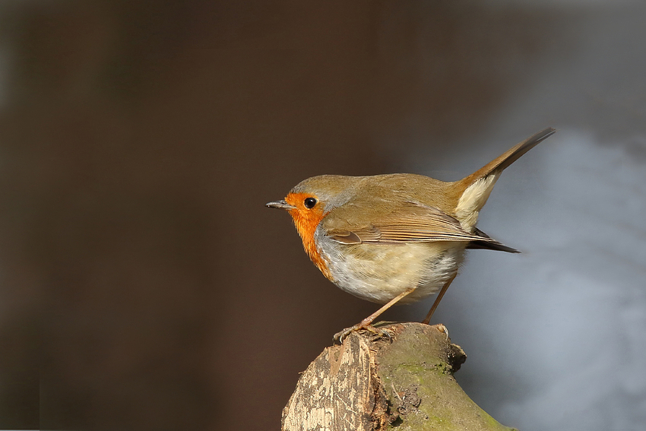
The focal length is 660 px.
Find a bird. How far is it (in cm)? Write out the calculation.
Position in the image: (395, 230)
Opposite edges: (306, 251), (555, 130)
Size in pixels = sqrt((555 - 306)**2 + (251 - 130)**2) = 277 px
Real size ~ 10.8 cm
Depth = focal length * real size / size in pixels = 660 * 10.8 / 277 = 25.7 cm
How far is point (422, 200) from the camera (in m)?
0.26
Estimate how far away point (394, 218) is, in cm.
25.8
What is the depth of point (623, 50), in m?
0.34
